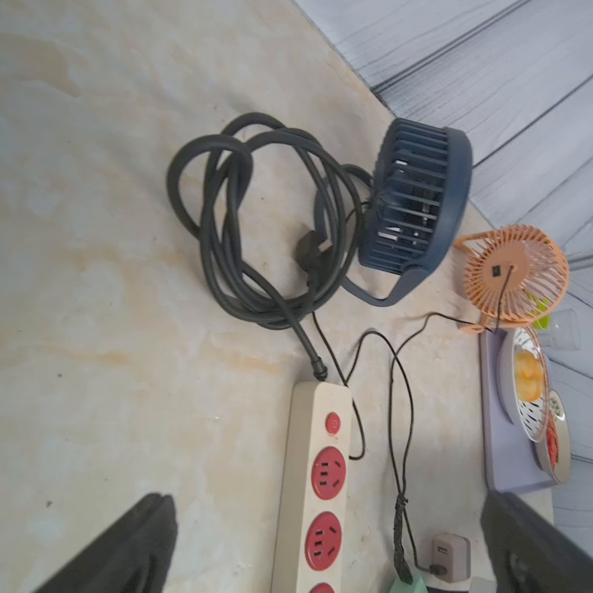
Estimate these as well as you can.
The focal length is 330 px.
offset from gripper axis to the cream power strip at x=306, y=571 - left 0.01 metres, then down 0.17 metres
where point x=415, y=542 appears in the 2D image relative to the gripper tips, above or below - below
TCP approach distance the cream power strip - 0.07 metres
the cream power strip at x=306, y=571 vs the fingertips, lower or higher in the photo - lower
